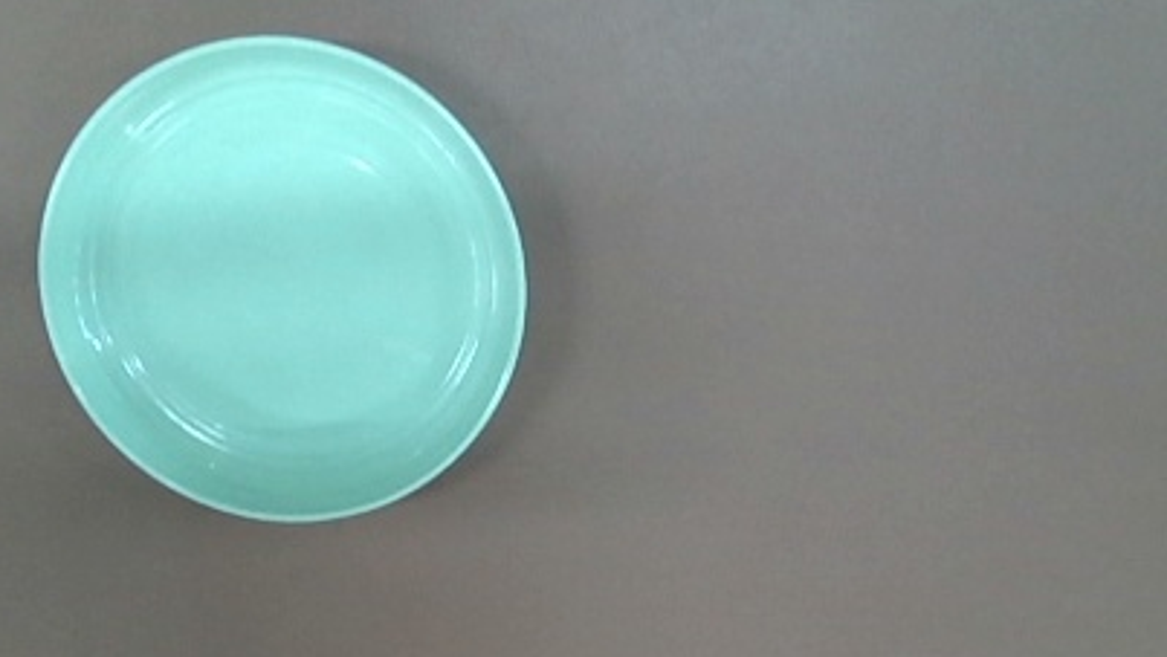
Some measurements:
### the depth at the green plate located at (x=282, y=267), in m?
0.477 m

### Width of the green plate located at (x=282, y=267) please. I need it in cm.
19.6 cm

